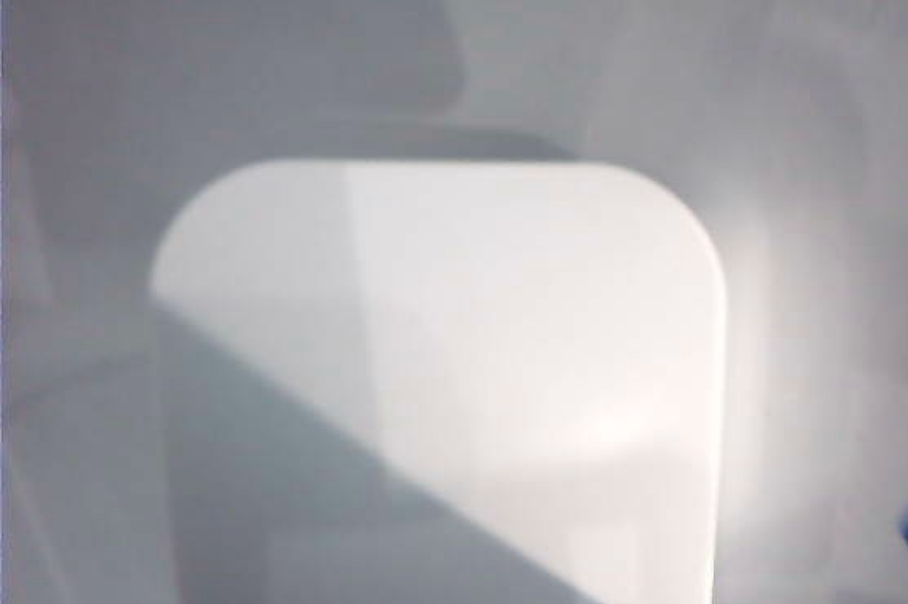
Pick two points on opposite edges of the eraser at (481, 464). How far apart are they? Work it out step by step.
Actual span ≈ 6.4 cm
Edges: (169, 464), (719, 464)
Span in pixels = 719 − 169 = 550 px
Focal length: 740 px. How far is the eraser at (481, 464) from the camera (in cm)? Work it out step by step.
Distance from the camera = focal length × actual span / span in pixels = 740 × 6.4 / 550 = 8.6 cm
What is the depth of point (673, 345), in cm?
8.7
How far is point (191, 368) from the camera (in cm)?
8.3
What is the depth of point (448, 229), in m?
0.08
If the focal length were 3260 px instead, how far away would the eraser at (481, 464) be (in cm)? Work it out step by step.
Distance from the camera = focal length × actual span / span in pixels = 3260 × 6.4 / 550 = 37.9 cm
